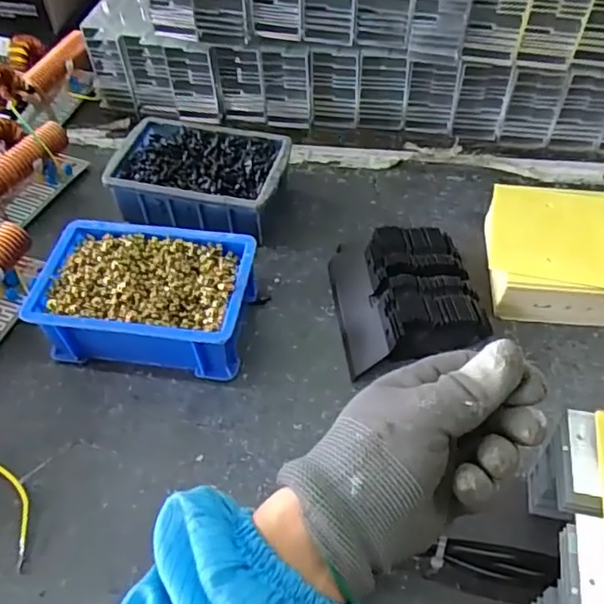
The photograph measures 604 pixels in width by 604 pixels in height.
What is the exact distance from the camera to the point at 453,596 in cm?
33.1

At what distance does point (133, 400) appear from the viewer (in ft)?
1.374

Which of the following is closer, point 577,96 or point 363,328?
point 363,328

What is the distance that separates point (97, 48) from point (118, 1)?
73 mm

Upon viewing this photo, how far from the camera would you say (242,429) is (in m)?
0.401

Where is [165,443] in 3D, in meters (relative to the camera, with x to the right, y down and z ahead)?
(-0.092, 0.095, 0.394)

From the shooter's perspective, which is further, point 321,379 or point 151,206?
point 151,206

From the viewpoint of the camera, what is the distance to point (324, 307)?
46.8 centimetres

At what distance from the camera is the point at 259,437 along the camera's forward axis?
397 millimetres

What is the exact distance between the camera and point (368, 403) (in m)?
0.281

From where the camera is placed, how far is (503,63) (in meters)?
0.544

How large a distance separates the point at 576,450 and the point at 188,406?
9.73 inches

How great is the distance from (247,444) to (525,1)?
0.427 m

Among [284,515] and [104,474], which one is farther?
[104,474]

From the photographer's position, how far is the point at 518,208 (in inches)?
18.77

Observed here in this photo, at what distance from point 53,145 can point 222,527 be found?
1.397 ft

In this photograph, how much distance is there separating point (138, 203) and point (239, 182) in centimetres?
9.0

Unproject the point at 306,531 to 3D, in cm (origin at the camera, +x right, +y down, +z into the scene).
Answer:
(0.2, 10.1, 25.7)

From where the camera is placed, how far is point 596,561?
10.10 inches

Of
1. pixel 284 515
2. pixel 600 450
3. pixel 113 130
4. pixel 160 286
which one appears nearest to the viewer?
pixel 284 515

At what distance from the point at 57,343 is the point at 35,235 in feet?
0.533

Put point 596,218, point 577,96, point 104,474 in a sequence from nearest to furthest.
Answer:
point 104,474, point 596,218, point 577,96

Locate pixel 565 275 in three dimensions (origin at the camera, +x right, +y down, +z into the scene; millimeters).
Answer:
(193, -19, 431)
